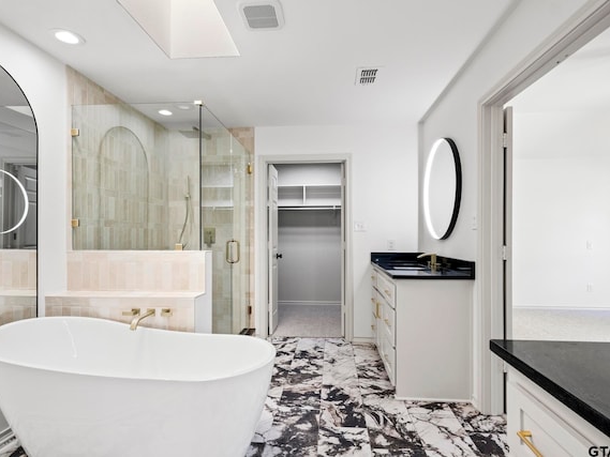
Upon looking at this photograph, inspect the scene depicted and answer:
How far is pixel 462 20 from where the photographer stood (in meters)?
2.01

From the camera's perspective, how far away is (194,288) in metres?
2.51

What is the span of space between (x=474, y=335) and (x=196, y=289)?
201 centimetres

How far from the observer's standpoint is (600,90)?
121 inches

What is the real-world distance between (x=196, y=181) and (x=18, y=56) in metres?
1.32

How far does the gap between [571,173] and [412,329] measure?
3672 millimetres

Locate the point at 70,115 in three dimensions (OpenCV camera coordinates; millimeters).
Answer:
(-1757, -850, 2556)

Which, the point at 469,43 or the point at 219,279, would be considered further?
the point at 219,279

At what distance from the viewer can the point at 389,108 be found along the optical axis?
11.0 ft

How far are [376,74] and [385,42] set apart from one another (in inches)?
17.1

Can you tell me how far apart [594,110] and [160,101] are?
4400 millimetres

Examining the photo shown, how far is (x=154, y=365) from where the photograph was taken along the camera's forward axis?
2.16 m

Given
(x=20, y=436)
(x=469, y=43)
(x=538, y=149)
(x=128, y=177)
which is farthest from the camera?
(x=538, y=149)

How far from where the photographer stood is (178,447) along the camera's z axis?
1529 mm

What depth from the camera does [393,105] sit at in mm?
3273

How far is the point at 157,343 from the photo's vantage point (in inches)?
85.2

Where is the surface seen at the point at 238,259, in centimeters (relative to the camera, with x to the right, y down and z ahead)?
(-69, 32, 356)

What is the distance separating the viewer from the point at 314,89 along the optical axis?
2.93 m

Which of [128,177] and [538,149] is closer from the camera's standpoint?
[128,177]

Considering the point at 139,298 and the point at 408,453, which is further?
the point at 139,298

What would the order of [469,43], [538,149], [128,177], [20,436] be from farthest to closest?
[538,149] → [128,177] → [469,43] → [20,436]

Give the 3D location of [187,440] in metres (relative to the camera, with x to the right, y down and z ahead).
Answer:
(-0.53, 0.95, 1.53)

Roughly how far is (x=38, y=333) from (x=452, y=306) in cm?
272
